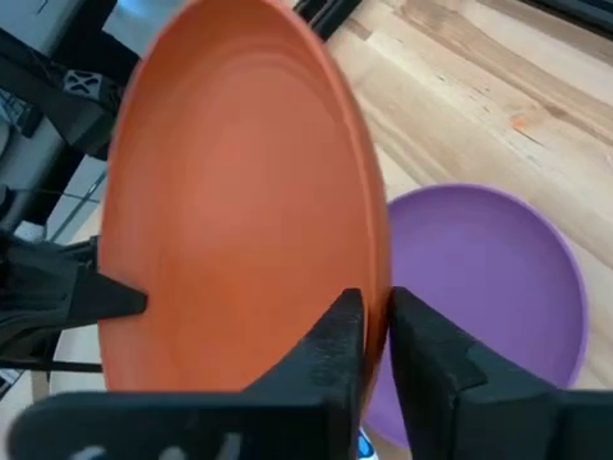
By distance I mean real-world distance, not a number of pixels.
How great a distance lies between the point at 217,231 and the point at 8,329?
0.117 m

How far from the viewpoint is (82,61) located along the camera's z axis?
0.748 m

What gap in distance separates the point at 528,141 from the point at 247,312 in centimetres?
26.7

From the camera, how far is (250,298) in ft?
0.581

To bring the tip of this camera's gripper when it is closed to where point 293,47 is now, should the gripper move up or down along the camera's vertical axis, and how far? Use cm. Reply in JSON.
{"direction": "up", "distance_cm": 8.4}

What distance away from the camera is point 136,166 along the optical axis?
0.771ft

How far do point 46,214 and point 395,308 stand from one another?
2.815ft

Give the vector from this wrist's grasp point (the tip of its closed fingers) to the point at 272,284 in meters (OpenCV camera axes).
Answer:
(-0.033, 0.002, 0.058)

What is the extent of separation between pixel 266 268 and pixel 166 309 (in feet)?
0.286

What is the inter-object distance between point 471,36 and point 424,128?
100mm

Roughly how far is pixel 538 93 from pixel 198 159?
28.0 cm

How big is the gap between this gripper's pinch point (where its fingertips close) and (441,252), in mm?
236

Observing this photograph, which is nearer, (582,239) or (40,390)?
(582,239)

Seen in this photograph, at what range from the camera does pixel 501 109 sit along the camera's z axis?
339 millimetres

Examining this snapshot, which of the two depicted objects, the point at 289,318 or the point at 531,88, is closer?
the point at 289,318

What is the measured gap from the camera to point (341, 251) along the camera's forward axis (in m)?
0.133

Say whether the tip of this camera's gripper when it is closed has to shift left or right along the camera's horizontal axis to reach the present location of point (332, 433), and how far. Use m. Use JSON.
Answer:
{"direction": "left", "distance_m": 0.017}

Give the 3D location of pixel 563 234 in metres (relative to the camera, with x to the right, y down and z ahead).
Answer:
(0.184, 0.003, 0.280)

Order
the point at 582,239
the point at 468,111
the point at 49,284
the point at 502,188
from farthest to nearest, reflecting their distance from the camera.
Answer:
the point at 468,111
the point at 502,188
the point at 582,239
the point at 49,284

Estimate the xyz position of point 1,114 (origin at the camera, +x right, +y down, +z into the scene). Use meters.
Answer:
(-0.633, -0.241, 0.912)

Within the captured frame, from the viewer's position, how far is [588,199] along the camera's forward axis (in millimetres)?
277

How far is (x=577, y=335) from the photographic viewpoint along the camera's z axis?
0.775ft

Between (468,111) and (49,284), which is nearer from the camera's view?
(49,284)

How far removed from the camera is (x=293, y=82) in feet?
0.499

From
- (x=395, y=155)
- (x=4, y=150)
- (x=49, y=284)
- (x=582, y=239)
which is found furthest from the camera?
(x=4, y=150)

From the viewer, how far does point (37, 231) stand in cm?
78.7

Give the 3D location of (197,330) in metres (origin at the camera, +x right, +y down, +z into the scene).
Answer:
(-0.053, 0.049, 0.207)
